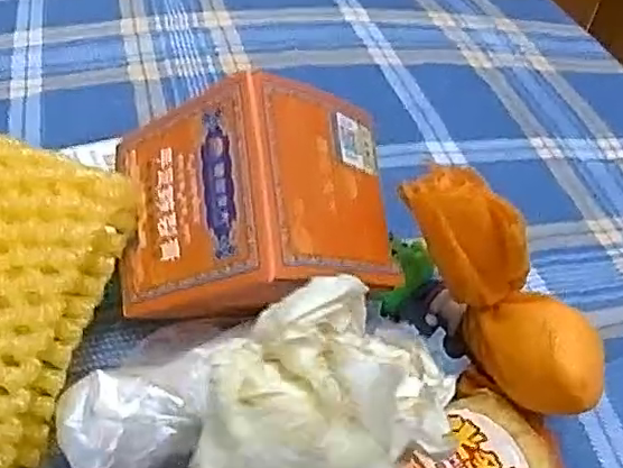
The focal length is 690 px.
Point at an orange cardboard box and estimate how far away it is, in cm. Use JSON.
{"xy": [254, 196], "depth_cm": 13.1}
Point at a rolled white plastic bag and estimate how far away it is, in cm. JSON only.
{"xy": [131, 427], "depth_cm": 13.1}
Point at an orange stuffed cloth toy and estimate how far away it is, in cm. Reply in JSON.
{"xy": [507, 286], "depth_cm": 14.9}
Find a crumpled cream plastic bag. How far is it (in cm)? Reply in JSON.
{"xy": [310, 449], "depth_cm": 10.2}
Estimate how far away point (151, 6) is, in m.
0.29
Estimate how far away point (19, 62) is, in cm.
25.2
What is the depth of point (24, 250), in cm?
13.9
